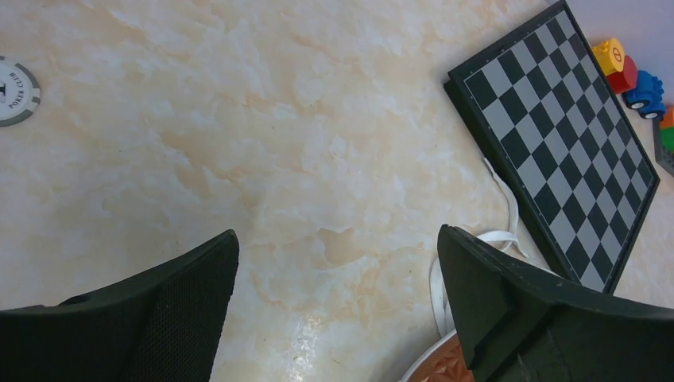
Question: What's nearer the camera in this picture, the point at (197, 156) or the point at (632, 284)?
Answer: point at (197, 156)

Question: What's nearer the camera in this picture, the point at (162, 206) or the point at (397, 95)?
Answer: point at (162, 206)

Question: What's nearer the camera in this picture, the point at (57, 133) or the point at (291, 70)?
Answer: point at (57, 133)

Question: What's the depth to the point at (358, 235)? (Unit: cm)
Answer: 27.1

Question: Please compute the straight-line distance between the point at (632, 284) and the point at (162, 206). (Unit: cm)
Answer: 57.7

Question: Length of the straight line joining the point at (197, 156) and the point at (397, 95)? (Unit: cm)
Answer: 18.7

